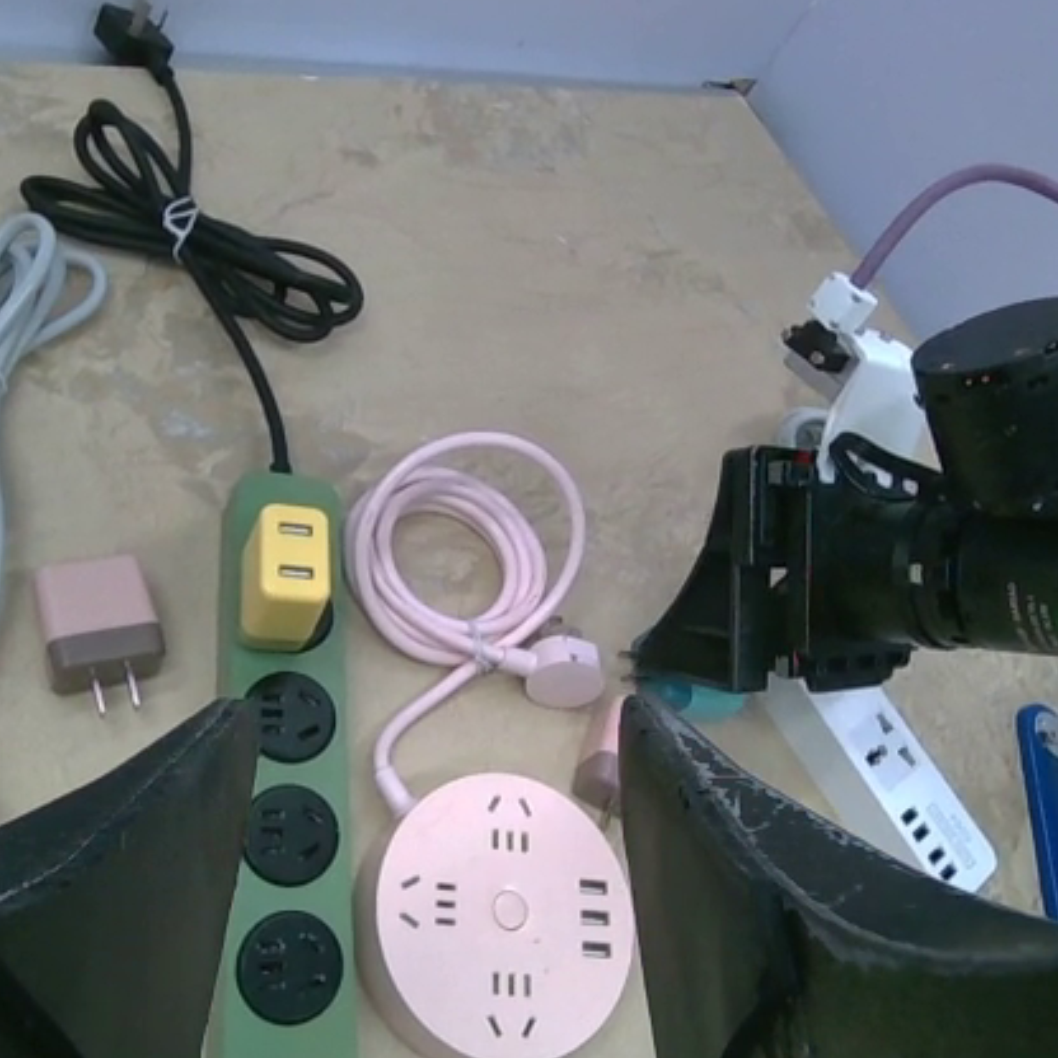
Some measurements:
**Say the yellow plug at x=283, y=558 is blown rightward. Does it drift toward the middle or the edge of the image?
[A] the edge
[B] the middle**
[B] the middle

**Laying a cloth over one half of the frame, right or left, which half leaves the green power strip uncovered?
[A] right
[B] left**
[A] right

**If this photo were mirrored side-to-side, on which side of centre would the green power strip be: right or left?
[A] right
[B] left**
[A] right

